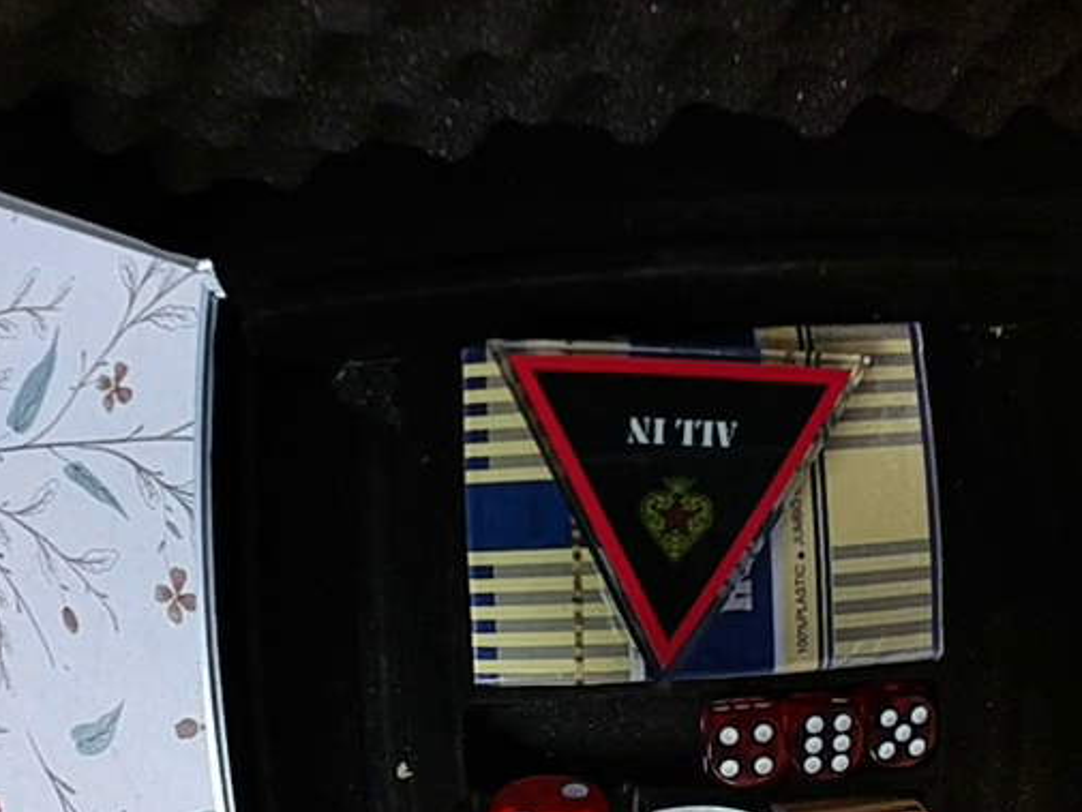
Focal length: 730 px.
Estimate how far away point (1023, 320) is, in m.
0.140
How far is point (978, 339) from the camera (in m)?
0.149
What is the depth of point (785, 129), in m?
0.120
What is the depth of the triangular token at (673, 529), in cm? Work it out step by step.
Real span ≈ 5.2 cm
Endpoints: (668, 665), (680, 359)
Apparent span = sqrt((680 - 668)^2 + (665 - 359)^2) = 306 px
Depth = focal length * real span / apparent span = 730 * 5.2 / 306 = 12.4 cm
